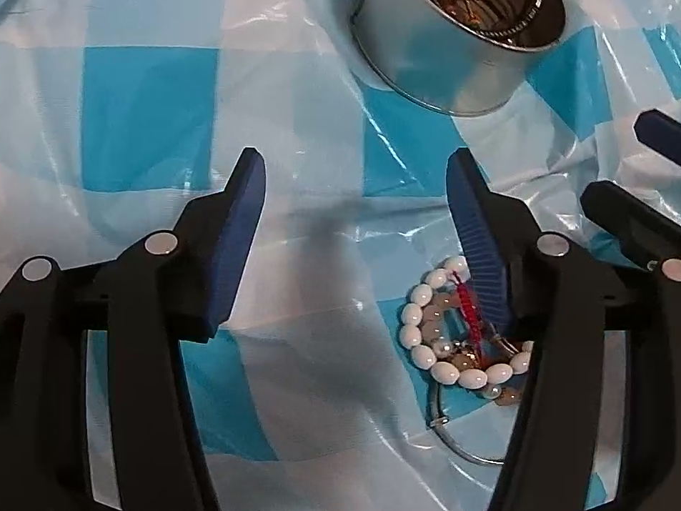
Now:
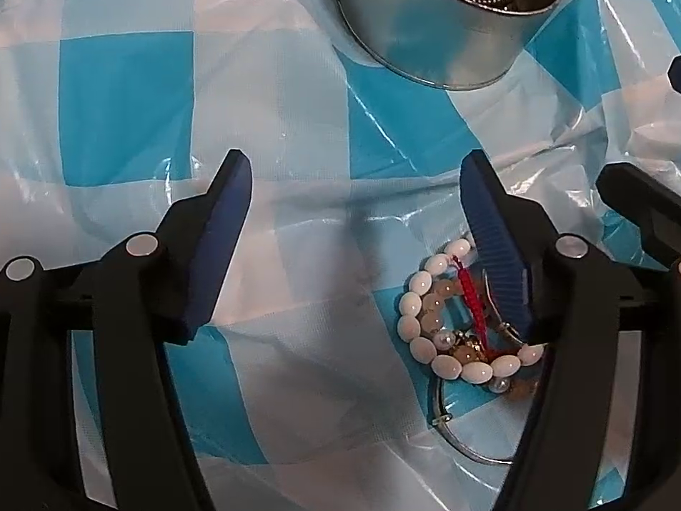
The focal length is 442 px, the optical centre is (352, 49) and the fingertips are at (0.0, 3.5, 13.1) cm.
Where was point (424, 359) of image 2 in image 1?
[424, 365]
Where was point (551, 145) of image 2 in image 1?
[546, 172]
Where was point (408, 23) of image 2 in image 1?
[419, 50]
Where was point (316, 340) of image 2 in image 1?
[324, 346]
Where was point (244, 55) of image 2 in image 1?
[266, 73]
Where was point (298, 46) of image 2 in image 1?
[317, 68]
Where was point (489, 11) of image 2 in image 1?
[496, 45]
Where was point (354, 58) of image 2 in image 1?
[366, 81]
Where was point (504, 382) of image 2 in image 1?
[497, 389]
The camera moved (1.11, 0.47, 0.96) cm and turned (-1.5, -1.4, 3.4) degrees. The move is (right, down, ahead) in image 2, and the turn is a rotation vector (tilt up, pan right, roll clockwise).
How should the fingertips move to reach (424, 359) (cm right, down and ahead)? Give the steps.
In image 1: (424, 365)
Lens distortion: too large to triangulate
Depth by eye ≈ 11.5 cm
Right of the camera ≈ 2.3 cm
Down from the camera ≈ 10.0 cm
Offset = (right, down, depth) - fingertips = (2.3, 10.0, 11.5) - (0.0, 3.5, 13.1) = (2.3, 6.5, -1.6) cm
Is that point where the fingertips would close? no
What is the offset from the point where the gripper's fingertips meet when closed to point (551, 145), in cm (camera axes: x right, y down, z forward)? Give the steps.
In image 1: (546, 172)
Lens distortion: too large to triangulate
Depth by eye ≈ 17.4 cm
Right of the camera ≈ 8.6 cm
Down from the camera ≈ 4.2 cm
Offset = (right, down, depth) - fingertips = (8.6, 4.2, 17.4) - (0.0, 3.5, 13.1) = (8.6, 0.7, 4.3) cm
Is that point where the fingertips would close? no
